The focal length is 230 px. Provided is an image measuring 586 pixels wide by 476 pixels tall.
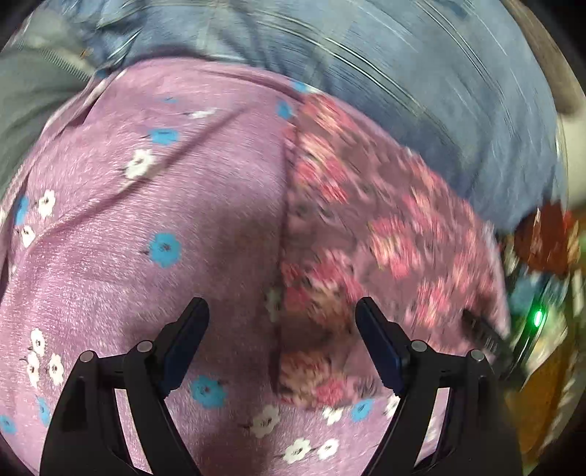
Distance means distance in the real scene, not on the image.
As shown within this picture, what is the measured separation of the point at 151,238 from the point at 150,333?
63 millimetres

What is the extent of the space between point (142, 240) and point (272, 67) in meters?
0.26

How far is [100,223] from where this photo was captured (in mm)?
118

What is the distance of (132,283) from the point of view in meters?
0.12

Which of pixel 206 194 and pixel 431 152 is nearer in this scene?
pixel 206 194

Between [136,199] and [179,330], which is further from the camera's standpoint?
[136,199]

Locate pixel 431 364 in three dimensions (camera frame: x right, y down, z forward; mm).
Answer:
(52, 44, 60)

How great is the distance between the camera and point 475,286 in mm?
280

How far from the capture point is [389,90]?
0.832 feet

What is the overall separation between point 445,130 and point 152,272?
0.46m

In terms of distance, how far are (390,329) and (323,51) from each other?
0.31 meters

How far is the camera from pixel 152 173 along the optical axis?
5.59 inches

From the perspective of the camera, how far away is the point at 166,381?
6.1cm

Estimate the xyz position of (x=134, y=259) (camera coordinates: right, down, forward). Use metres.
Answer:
(-0.099, 0.011, 0.124)

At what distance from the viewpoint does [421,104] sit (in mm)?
265

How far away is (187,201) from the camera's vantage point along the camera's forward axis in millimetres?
150

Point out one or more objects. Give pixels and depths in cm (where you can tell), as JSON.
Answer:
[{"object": "green light", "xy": [537, 318]}, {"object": "lilac sheet", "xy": [147, 220], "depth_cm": 13.4}]

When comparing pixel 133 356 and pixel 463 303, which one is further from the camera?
pixel 463 303
